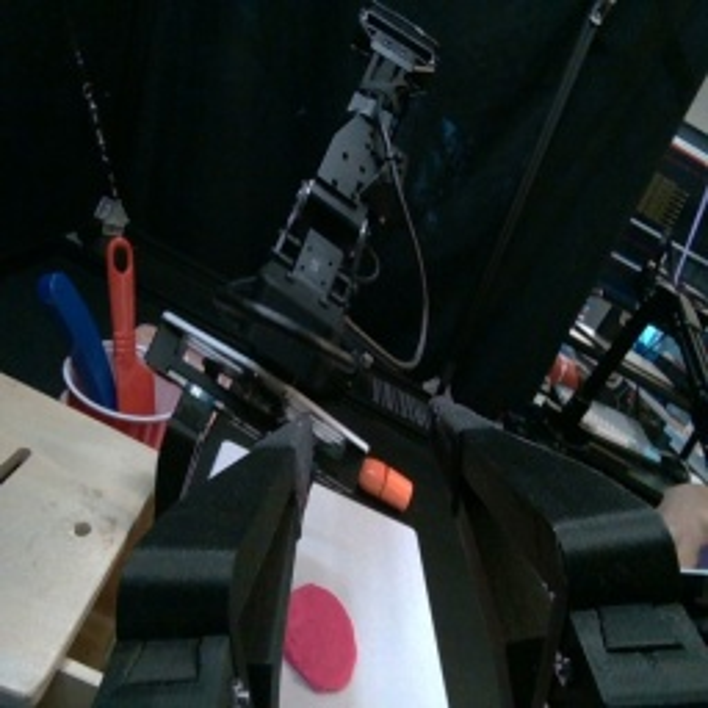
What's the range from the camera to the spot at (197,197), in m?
0.790 metres, roughly.
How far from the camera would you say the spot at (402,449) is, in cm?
67.7 centimetres, roughly.
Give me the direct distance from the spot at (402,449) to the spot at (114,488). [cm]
That's roughly 47.4 centimetres.
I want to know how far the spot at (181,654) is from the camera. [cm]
Approximately 6.9 centimetres.
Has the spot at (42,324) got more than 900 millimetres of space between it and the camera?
Nope
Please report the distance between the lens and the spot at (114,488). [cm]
Estimated at 25.9 centimetres.
